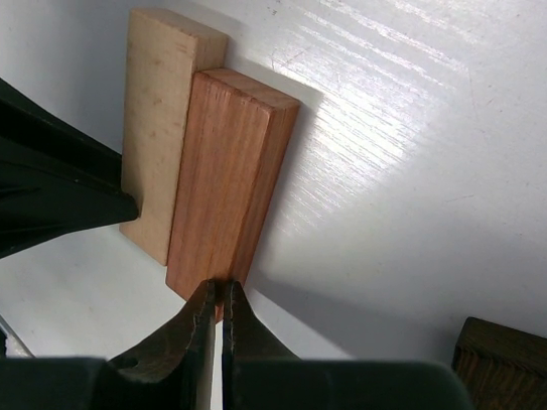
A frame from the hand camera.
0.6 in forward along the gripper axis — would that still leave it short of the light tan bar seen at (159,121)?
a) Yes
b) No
a
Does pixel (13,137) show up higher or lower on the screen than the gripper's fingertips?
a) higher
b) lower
a
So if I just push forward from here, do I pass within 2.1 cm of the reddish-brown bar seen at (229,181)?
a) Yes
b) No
b
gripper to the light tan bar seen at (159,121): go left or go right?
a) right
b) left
b
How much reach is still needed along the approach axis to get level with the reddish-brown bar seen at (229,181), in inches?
0.4 in
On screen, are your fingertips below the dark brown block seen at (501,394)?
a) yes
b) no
b
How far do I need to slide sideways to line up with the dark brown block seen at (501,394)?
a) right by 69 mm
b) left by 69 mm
a
